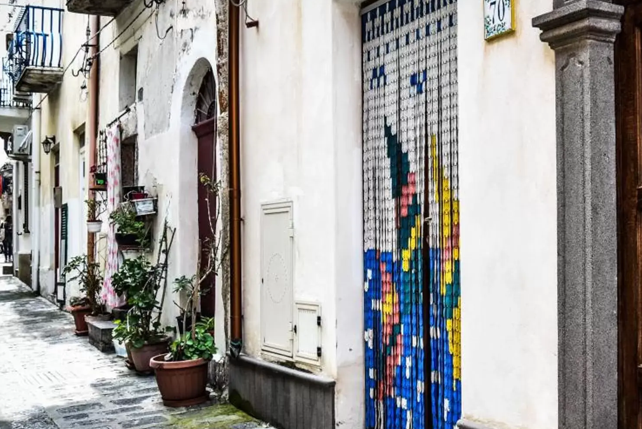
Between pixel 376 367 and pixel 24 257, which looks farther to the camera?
pixel 24 257

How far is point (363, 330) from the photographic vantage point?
19.6ft

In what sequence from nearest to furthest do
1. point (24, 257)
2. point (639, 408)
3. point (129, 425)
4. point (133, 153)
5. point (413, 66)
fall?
1. point (639, 408)
2. point (413, 66)
3. point (129, 425)
4. point (133, 153)
5. point (24, 257)

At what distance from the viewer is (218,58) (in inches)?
318

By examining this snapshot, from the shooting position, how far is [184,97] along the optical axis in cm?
955

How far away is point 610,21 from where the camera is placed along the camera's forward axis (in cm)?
357

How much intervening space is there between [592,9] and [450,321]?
2.12 m

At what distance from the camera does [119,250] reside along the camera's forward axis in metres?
11.1

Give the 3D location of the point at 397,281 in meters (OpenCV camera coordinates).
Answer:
(0.53, 0.46, 5.53)

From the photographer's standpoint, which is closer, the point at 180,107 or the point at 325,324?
the point at 325,324

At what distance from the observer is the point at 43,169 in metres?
20.3

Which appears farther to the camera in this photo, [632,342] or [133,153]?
[133,153]

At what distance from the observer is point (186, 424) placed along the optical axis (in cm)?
714

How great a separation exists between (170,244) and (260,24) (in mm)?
3380

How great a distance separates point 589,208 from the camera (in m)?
3.57

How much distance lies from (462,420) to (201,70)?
5851 mm

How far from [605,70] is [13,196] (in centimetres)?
2640

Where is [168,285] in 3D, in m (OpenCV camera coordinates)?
(-1.77, 0.84, 9.98)

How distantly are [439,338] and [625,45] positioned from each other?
2196 millimetres

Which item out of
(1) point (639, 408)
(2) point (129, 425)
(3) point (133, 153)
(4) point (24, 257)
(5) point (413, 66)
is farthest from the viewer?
(4) point (24, 257)

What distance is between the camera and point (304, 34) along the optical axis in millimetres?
6529

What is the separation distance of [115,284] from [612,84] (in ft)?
23.4

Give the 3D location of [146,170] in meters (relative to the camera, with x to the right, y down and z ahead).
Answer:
(-2.21, -0.56, 11.01)
